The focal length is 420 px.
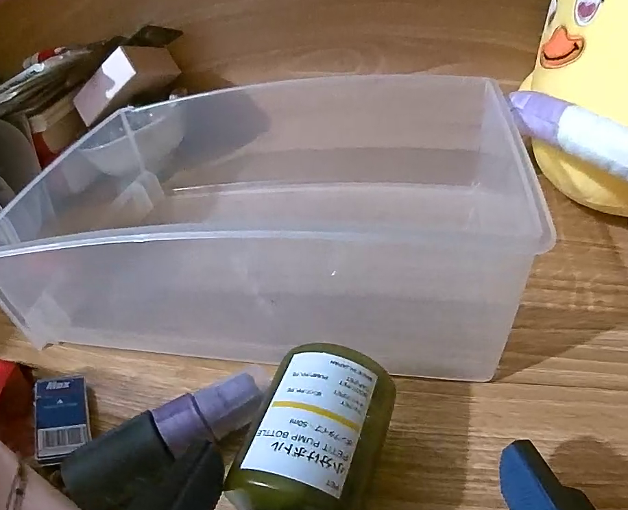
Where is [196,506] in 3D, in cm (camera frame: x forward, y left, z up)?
(7.7, 2.7, -5.3)

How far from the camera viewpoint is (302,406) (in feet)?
0.358

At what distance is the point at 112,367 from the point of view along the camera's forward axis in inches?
7.66

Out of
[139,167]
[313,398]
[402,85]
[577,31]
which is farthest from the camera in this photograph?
[139,167]

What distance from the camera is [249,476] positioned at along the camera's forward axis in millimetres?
95

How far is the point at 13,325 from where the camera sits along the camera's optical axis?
0.794ft

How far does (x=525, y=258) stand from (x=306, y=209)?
175 mm

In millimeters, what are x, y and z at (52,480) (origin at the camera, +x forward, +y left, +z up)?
(139, 118, -89)

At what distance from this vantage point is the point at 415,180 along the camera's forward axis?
27.0cm

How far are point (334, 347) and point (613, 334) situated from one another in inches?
5.24

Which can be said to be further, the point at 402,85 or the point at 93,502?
the point at 402,85

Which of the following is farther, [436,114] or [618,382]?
[436,114]

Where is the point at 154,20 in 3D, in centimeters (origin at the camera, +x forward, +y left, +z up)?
(33.9, 15.4, 22.9)

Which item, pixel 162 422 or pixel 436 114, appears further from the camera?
pixel 436 114

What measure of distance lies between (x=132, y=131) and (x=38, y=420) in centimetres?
21.5

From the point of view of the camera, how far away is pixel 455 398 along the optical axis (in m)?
0.149

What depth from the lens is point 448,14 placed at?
28.5 cm

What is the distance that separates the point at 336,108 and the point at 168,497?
0.755 feet

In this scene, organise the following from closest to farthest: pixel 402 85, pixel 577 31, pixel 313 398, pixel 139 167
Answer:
pixel 313 398 → pixel 577 31 → pixel 402 85 → pixel 139 167

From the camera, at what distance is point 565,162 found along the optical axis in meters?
0.194

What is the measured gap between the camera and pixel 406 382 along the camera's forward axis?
159mm

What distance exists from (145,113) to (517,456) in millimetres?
301

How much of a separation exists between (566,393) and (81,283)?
206 millimetres
